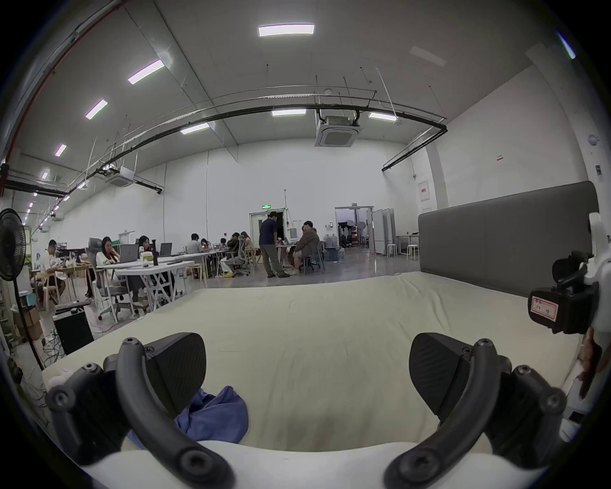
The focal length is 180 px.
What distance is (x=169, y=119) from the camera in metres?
3.84

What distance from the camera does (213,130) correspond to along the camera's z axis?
4.58m

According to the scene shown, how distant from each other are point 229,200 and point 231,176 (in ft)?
3.47

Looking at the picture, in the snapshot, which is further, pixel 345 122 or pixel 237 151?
pixel 237 151

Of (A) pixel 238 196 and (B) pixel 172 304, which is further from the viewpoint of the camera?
(A) pixel 238 196

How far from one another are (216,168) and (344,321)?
27.523 ft

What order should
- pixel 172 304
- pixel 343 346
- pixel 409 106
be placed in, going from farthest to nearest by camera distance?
pixel 409 106
pixel 172 304
pixel 343 346

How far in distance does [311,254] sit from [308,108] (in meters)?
3.39

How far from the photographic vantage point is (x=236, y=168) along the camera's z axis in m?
7.04

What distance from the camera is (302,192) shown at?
284.37 inches

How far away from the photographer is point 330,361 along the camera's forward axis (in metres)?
0.45

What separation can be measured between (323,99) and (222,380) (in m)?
6.38

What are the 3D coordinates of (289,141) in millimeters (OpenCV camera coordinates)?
(-734, -4538, 7120)

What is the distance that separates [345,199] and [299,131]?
11.402 ft

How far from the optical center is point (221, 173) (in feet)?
22.97

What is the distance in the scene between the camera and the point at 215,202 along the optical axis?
7018mm

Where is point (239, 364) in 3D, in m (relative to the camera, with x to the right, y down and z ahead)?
(-0.195, 0.355, 0.438)

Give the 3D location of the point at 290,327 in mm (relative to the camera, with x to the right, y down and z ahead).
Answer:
(-62, 340, 696)

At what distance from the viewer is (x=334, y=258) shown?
6.32 metres

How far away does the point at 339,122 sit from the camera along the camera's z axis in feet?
11.30

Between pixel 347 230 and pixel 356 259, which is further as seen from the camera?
pixel 347 230

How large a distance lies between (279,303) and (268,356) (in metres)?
0.52

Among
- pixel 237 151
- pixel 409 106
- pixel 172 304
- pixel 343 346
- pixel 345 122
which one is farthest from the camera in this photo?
pixel 237 151
